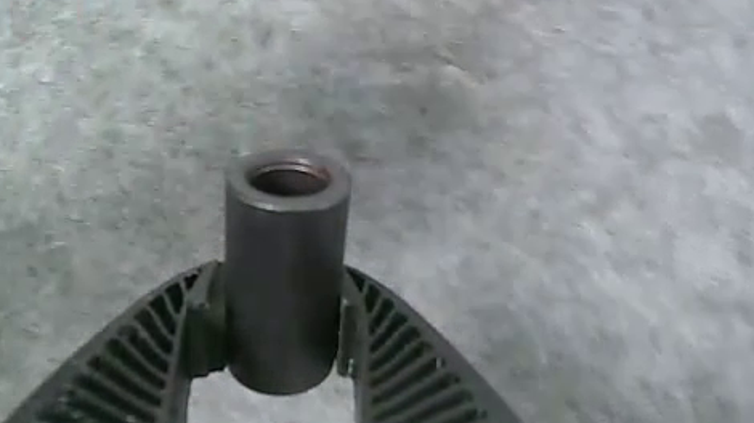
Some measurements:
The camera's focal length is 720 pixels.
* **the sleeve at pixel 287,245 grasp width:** 20 millimeters
